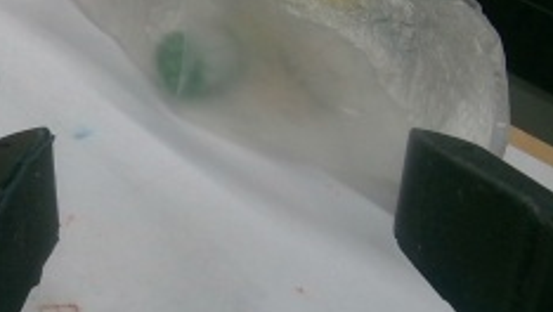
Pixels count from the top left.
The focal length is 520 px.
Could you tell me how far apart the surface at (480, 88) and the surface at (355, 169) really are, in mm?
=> 78 mm
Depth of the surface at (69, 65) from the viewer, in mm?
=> 297 mm
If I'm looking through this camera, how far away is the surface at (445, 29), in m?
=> 0.265 m
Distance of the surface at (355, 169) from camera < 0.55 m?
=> yes
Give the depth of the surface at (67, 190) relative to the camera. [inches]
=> 8.5 in
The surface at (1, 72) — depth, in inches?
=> 10.5 in
